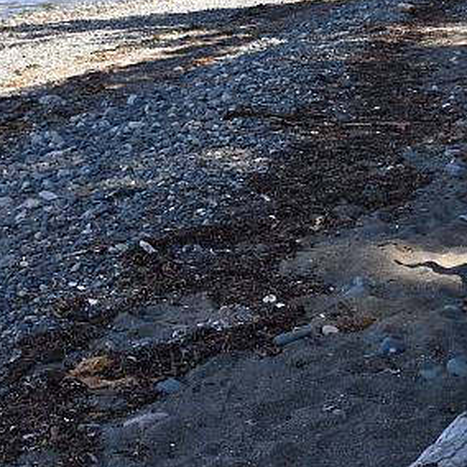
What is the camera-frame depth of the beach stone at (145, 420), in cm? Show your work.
Opposite edges: (123, 429), (166, 411)
Physical span across the view ≈ 27.0 cm
Span in pixels = sqrt((166 - 123)^2 + (429 - 411)^2) = 47 px
Focal length ≈ 790 px
Distance from the camera = focal length * physical span / span in pixels = 790 * 27.0 / 47 = 453.8 cm
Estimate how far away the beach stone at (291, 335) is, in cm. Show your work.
Opposite edges: (273, 343), (313, 328)
Physical span across the view ≈ 28.7 cm
Span in pixels = sqrt((313 - 273)^2 + (343 - 328)^2) = 43 px
Distance from the camera = focal length * physical span / span in pixels = 790 * 28.7 / 43 = 527.3 cm
